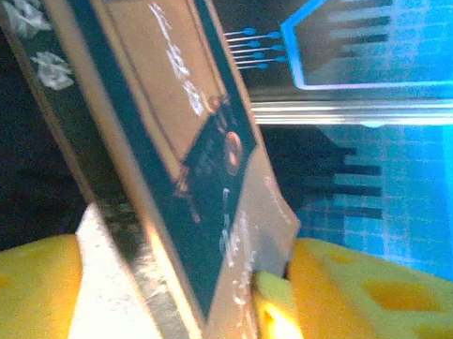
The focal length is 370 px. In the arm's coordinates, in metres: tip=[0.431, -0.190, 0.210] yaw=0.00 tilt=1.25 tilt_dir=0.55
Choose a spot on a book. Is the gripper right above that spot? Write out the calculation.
Book: pixel (152, 67)
Going straight down, the gripper lands at: (140, 251)
Error right in the image ≈ 0.026 m
Error up in the image ≈ 0.055 m
Image right, in the arm's axes = (cos(yaw), sin(yaw)) = (cos(0.00), sin(0.00)) = (1.000, 0.000)
Image up, in the arm's axes = (-sin(yaw), cos(yaw)) = (0.000, 1.000)
Move = error right × image right + error up × image up = 0.026 × (1.000, 0.000) + 0.055 × (0.000, 1.000) = (0.026, 0.055) m
Goal = tip + move = (0.431, -0.190) + (0.026, 0.055) = (0.457, -0.135) m
Distance to move = √(0.026² + 0.055²) = 0.061 m
Lined up (within 0.02 m)? 0.061 ≥ 0.02, so no
